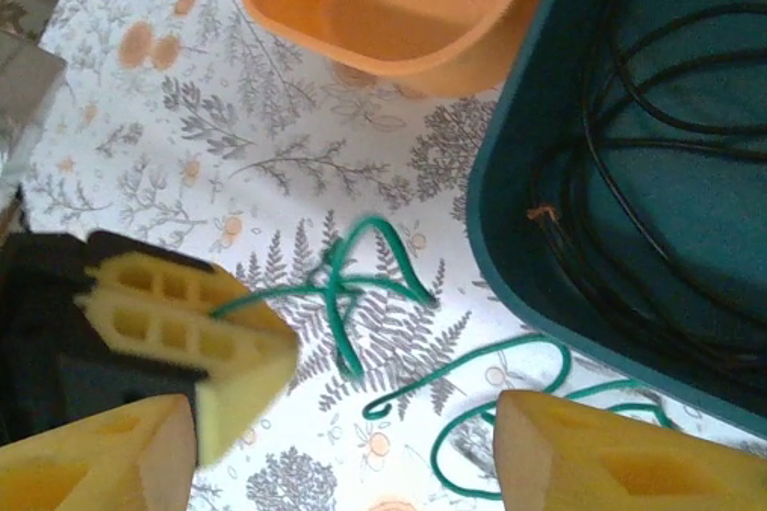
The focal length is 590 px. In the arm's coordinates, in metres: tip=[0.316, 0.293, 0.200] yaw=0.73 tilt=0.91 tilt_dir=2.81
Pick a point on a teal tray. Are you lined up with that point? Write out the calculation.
Teal tray: pixel (742, 221)
Where the gripper would land if lowered straight down: (578, 401)
Offset right in the picture: about 0.069 m
Offset up in the picture: about 0.063 m
Picture right, in the arm's axes = (cos(yaw), sin(yaw)) = (cos(0.73), sin(0.73)) = (0.745, 0.667)
Picture up, in the arm's axes = (-sin(yaw), cos(yaw)) = (-0.667, 0.745)
Move = offset right * picture right + offset up * picture up = 0.069 * (0.745, 0.667) + 0.063 * (-0.667, 0.745) = (0.009, 0.093) m
Target = tip + move = (0.316, 0.293) + (0.009, 0.093) = (0.325, 0.386) m
Distance to move = sqrt(0.009^2 + 0.093^2) = 0.093 m
Lined up (within 0.02 m)? 0.093 >= 0.02, so no
